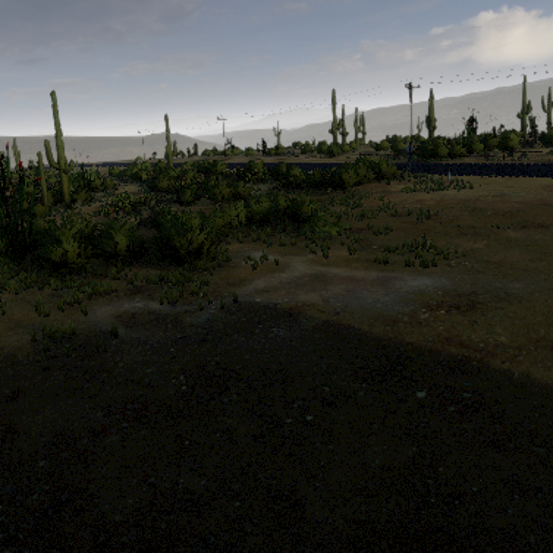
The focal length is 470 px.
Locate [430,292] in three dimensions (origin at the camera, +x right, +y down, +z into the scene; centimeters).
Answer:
(404, 34, 1359)

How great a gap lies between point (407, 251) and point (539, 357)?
839 cm

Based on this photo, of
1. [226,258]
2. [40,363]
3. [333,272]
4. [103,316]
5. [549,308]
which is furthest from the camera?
[226,258]

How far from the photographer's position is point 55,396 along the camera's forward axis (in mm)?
9035

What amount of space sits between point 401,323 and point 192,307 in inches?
221

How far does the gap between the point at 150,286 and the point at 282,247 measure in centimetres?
651

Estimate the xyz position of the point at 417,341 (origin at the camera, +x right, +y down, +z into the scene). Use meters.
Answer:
(2.90, 1.29, 10.81)

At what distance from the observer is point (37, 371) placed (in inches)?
396

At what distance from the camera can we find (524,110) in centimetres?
7929

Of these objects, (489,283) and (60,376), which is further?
(489,283)

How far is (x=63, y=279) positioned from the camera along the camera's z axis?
1663cm

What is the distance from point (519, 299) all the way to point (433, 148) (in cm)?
4099

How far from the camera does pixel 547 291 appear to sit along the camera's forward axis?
13071mm

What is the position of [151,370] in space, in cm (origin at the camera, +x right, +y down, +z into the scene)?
(-265, 193, 989)

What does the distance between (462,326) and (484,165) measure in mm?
34875

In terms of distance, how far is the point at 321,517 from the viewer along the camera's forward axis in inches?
242

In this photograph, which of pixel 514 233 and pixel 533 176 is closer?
pixel 514 233

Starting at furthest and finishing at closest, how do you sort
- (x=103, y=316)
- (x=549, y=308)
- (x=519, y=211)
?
(x=519, y=211)
(x=103, y=316)
(x=549, y=308)

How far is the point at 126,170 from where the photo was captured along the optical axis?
66.9 meters

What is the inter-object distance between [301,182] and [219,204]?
284 inches

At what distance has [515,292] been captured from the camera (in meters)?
13.2

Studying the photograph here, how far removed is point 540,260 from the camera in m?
16.0

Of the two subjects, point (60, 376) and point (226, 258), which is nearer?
point (60, 376)
